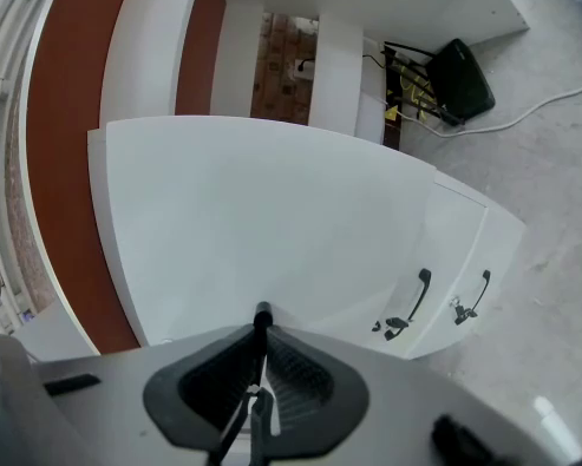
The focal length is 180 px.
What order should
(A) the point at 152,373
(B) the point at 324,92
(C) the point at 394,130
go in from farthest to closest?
(C) the point at 394,130 > (B) the point at 324,92 > (A) the point at 152,373

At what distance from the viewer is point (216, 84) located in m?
0.421

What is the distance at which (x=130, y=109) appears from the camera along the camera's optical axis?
92mm

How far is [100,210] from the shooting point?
0.110 m

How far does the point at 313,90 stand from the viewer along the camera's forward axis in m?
0.462

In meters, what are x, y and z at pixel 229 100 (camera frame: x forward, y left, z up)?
(0.441, 0.168, 0.398)

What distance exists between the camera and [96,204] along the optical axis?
4.23 inches

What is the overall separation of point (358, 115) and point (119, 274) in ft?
2.758

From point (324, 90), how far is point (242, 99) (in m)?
0.246

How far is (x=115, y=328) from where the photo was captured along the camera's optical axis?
134mm

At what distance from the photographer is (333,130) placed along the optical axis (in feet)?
1.681

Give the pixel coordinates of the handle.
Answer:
(261, 316)

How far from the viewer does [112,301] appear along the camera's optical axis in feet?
0.445

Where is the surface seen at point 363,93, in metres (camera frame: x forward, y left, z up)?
(0.607, -0.306, 0.553)

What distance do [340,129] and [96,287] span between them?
2.148 feet

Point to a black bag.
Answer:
[464, 77]

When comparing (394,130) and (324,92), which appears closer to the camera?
(324,92)

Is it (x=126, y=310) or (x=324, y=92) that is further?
(x=324, y=92)

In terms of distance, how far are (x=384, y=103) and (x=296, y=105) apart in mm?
367
